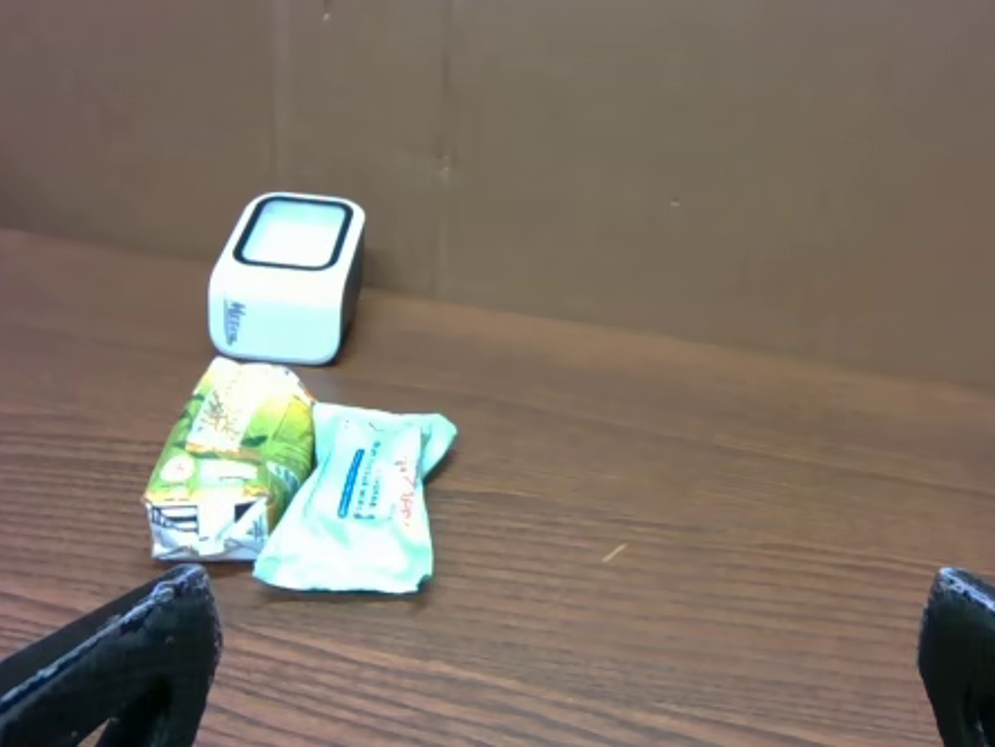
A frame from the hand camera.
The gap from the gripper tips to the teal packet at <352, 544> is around 25.9 centimeters.
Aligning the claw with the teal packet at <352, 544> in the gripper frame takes 9.8 centimeters left and 14.9 centimeters down.
